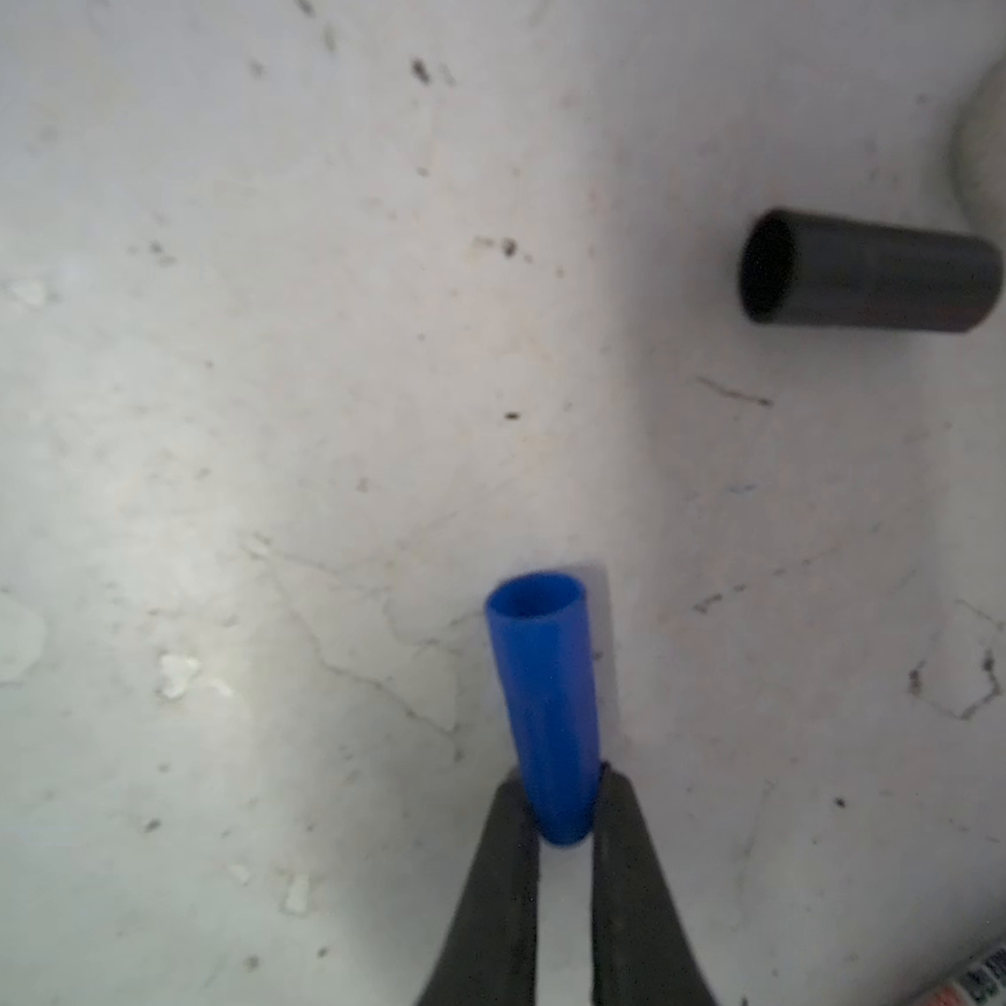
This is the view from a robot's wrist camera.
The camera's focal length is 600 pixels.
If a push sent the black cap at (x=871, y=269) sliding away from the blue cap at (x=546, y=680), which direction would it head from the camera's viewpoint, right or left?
right
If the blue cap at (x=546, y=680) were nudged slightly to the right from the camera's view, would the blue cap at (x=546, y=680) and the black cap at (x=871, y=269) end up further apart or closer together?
closer together
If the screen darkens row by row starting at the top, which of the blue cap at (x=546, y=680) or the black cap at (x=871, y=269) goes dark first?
the black cap
